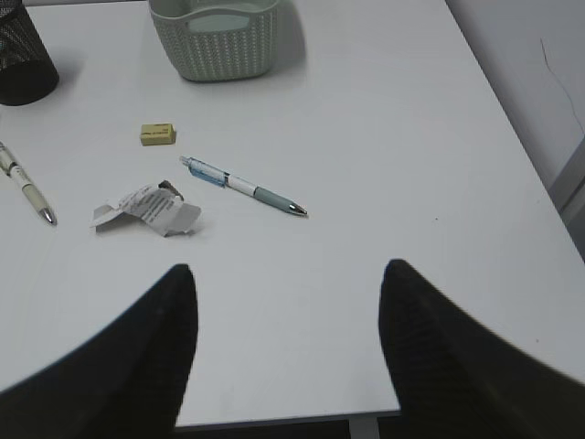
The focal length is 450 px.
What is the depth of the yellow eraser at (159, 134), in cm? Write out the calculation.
Physical size: about 3.5 cm
Edges: (141, 134), (174, 134)
Apparent size = 174 - 141 = 33 px
Distance from the camera = focal length * physical size / apparent size = 450 * 3.5 / 33 = 47.7 cm
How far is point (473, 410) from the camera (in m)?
0.067
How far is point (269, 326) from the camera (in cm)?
35.6
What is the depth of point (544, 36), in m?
0.474
